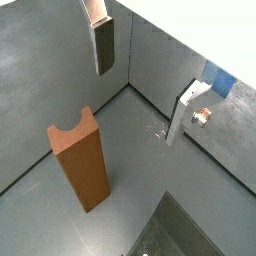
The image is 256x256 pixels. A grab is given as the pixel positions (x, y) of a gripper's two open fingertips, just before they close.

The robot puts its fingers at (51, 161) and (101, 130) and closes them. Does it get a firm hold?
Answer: Yes

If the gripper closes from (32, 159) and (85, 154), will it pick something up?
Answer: No

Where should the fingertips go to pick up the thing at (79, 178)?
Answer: [[48, 170], [108, 133]]

